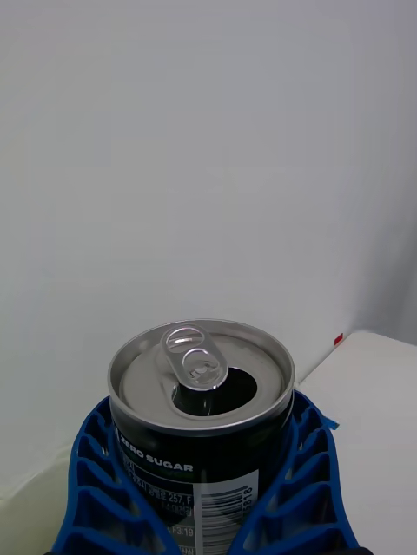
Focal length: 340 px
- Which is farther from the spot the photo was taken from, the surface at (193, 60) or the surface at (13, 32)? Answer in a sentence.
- The surface at (193, 60) lies farther out.
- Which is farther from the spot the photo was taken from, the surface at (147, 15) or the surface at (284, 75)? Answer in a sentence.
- The surface at (284, 75) lies farther out.
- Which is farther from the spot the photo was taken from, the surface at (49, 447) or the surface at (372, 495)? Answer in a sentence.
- The surface at (372, 495) lies farther out.
